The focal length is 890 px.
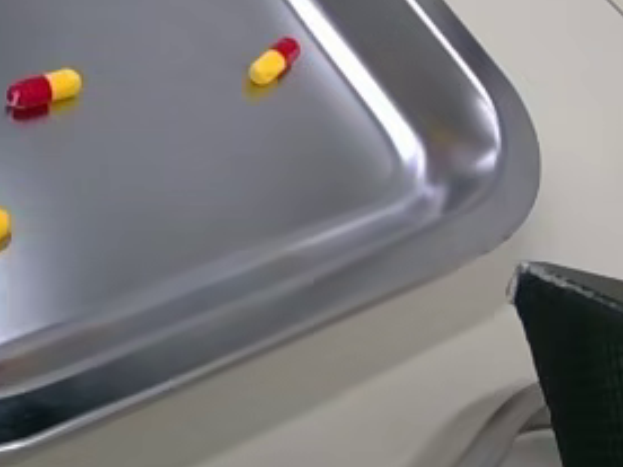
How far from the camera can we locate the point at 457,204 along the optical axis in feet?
0.792

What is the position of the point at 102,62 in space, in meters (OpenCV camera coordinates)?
(-0.059, -0.048, 0.242)

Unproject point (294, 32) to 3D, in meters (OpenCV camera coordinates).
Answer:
(-0.006, -0.062, 0.275)

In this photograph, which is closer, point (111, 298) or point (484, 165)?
point (111, 298)

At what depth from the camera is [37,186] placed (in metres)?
0.214

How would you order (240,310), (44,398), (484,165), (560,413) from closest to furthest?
(560,413) → (44,398) → (240,310) → (484,165)

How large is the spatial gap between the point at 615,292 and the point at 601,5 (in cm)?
27.2

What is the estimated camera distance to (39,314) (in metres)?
0.195

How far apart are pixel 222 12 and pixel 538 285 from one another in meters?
0.188

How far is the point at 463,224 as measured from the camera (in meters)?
0.223

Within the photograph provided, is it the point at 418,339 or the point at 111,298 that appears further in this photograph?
the point at 418,339

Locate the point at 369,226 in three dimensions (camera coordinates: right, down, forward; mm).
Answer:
(15, -2, 243)

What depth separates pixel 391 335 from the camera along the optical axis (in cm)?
23.0

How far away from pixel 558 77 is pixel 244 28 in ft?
0.358

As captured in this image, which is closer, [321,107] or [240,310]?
[240,310]

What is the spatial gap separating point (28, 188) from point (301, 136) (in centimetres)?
8.0

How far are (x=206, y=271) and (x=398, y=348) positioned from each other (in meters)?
0.052

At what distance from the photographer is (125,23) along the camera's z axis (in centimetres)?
25.3

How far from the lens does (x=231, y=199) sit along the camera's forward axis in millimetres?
233

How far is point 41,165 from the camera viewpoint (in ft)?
0.712

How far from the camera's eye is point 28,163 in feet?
0.709

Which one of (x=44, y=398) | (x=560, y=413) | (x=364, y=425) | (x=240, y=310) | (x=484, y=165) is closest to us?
(x=560, y=413)

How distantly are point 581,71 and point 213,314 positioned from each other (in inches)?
7.30
